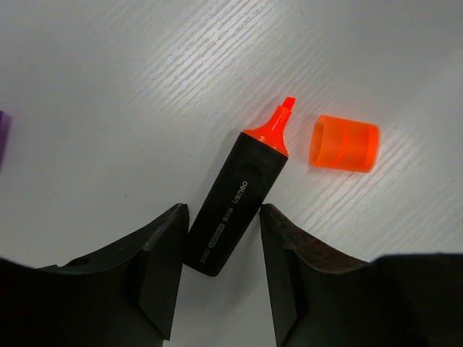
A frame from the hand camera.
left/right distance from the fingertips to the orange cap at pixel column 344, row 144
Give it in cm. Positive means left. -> -6.2
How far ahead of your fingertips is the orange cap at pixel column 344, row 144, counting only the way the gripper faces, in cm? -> 2.1
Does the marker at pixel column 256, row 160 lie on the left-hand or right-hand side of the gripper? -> right
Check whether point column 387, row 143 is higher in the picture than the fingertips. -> yes
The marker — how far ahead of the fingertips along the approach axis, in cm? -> 1.1
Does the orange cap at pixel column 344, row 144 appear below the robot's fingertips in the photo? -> no
